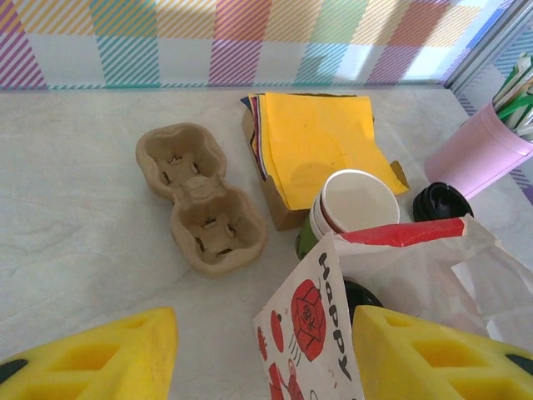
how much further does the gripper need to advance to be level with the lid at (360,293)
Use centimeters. Approximately 17.0 cm.
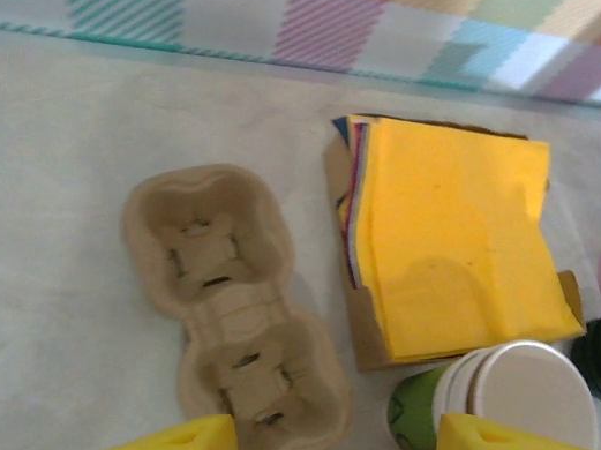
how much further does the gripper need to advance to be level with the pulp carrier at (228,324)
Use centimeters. Approximately 17.8 cm.
